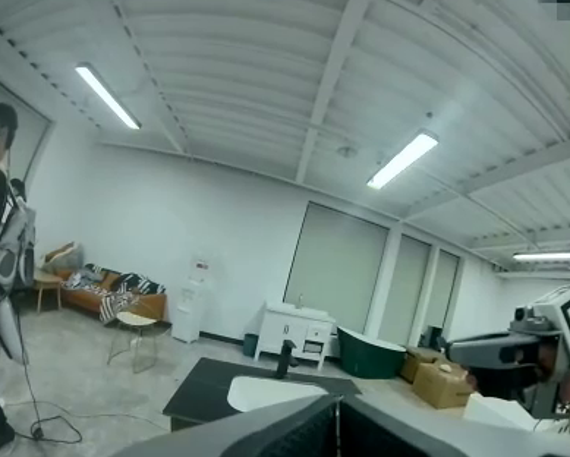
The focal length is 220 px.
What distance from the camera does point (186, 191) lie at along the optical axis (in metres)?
3.738

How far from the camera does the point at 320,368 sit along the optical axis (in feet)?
9.200

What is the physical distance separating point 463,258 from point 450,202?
210.1 centimetres

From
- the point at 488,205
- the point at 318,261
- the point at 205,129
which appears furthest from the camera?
the point at 318,261

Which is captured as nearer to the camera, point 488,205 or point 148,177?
point 488,205

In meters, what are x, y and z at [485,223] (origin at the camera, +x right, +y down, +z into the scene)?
(3.238, -0.272, 2.758)

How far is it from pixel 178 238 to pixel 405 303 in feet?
13.715

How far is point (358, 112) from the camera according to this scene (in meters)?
2.061

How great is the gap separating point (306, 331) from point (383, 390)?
142.5cm

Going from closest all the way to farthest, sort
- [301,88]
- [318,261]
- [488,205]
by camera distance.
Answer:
[301,88] → [488,205] → [318,261]

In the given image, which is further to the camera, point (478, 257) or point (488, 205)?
point (478, 257)

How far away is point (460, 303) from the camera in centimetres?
343.9

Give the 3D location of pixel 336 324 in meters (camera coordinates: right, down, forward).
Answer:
(0.812, 1.570, 3.315)

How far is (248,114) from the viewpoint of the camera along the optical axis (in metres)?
2.685

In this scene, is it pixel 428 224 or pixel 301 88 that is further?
pixel 428 224

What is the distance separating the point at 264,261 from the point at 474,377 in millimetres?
3505

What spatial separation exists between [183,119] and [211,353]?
3.251m

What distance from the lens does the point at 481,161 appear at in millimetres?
1842

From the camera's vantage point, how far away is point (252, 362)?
106.44 inches

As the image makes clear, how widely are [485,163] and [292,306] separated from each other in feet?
10.792

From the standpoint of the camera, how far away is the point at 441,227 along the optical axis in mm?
3595

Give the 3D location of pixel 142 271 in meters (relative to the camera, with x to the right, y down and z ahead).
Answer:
(-2.365, 0.599, 3.458)

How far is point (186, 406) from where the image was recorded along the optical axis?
23.12 inches
